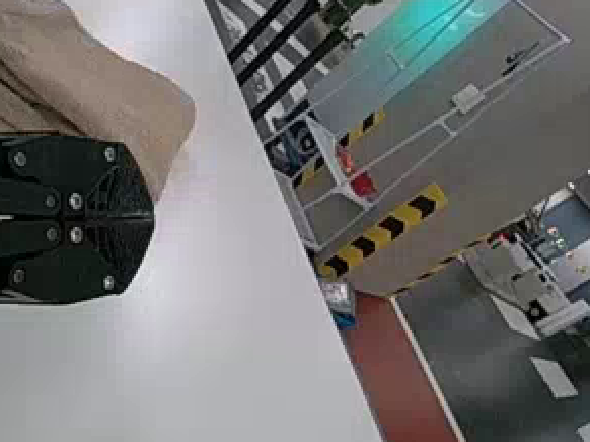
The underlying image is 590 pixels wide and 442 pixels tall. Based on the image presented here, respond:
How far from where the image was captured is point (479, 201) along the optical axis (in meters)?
2.310

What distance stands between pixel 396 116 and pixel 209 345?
228.1 cm

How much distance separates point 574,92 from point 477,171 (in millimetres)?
513

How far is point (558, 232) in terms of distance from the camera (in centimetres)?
1145.8

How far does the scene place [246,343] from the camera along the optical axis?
0.390 metres

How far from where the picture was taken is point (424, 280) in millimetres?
4181

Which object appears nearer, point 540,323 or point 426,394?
point 426,394

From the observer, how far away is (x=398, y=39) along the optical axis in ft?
8.446

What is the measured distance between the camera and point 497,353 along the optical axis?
15.005 feet

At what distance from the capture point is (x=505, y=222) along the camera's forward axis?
8.558 feet

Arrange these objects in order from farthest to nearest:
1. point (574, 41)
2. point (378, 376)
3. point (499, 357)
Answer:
point (499, 357), point (378, 376), point (574, 41)

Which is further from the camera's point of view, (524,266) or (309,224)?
(524,266)

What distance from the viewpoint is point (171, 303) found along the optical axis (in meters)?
0.352

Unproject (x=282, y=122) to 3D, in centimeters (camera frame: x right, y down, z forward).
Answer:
(-8.2, -67.5, 301.7)

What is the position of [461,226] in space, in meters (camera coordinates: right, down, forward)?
(0.941, 0.029, 2.474)

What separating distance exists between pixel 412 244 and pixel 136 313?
2270mm

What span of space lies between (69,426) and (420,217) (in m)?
2.123

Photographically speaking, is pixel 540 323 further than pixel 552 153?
Yes

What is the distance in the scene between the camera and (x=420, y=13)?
99.07 inches

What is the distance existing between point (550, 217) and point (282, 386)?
13071 mm

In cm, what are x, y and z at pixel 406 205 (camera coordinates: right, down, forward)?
(56.9, -7.8, 223.9)

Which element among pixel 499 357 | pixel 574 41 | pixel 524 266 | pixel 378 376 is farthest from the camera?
pixel 524 266

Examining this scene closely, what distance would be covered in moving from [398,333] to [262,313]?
2.709m
